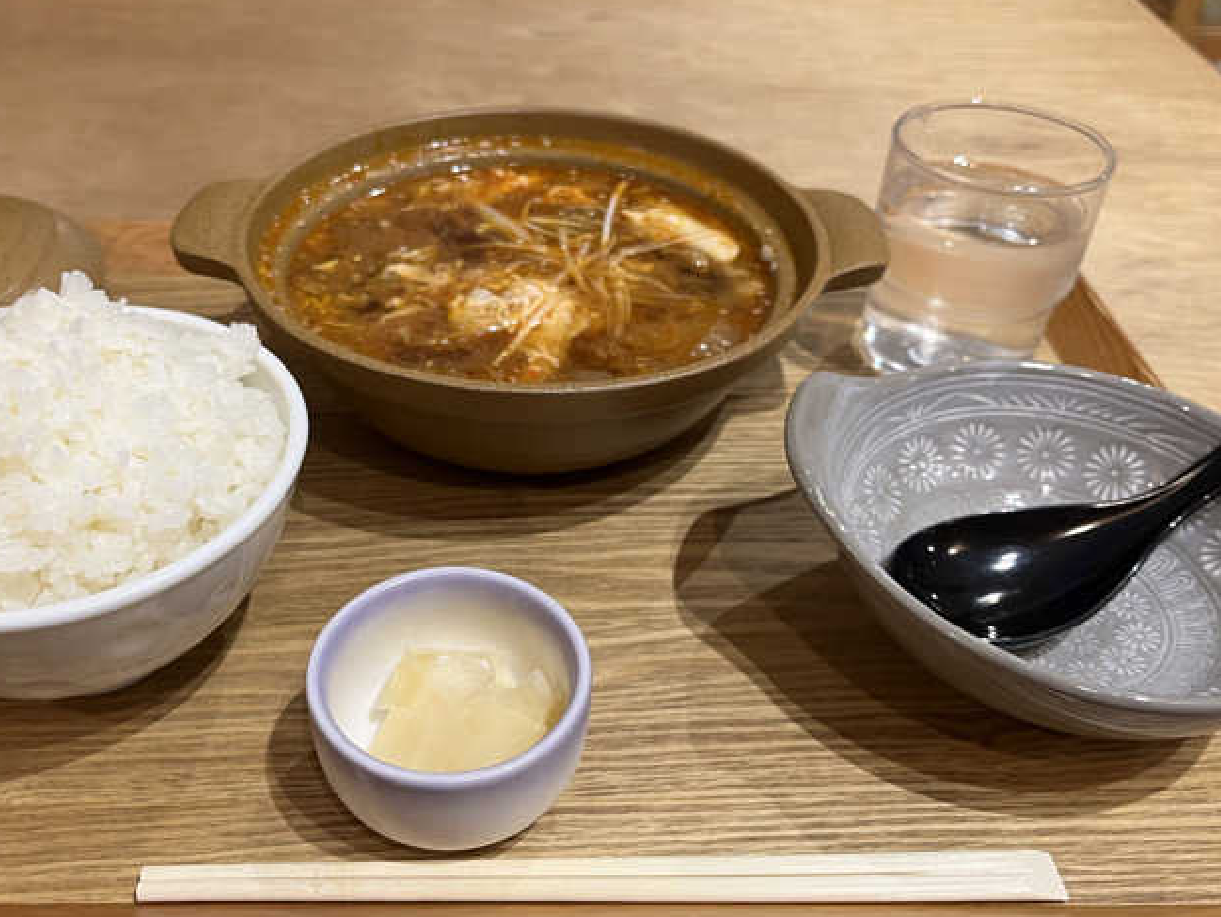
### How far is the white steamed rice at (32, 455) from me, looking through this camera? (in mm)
roughly 375 mm

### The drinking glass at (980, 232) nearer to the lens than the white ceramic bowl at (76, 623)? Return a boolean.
false

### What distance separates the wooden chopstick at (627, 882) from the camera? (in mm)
roughly 361 mm

